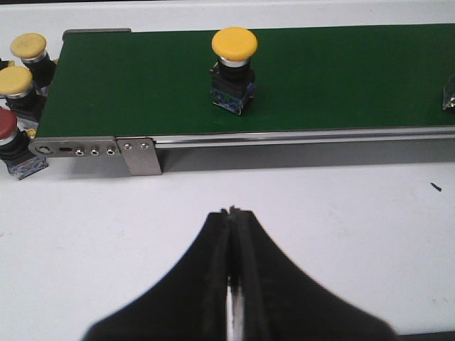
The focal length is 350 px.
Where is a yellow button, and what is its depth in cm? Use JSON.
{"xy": [234, 44], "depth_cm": 29.0}
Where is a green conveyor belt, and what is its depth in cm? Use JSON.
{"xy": [122, 84], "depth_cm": 36.4}
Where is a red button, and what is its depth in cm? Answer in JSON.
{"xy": [8, 120], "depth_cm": 33.0}
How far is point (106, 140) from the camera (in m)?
0.323
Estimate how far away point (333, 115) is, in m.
0.344
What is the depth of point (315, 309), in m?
0.063
